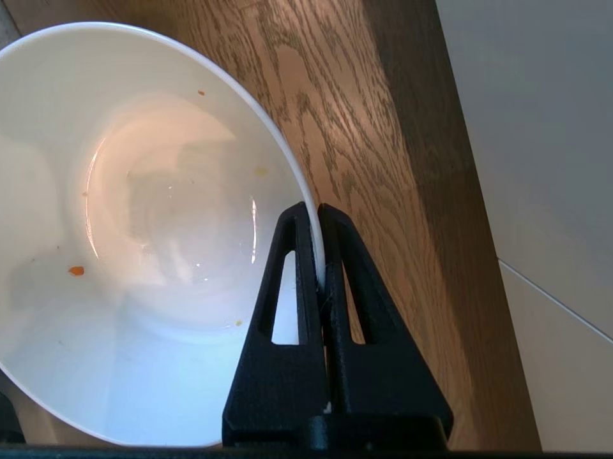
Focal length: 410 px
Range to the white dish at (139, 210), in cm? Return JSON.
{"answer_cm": 17.8}

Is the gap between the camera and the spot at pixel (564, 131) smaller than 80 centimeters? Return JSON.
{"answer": true}

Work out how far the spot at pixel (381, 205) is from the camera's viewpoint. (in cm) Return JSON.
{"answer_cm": 63.2}

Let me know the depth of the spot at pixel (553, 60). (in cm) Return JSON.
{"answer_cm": 32.1}

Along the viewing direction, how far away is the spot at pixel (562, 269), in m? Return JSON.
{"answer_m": 0.419}

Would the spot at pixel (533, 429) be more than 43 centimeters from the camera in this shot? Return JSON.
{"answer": true}

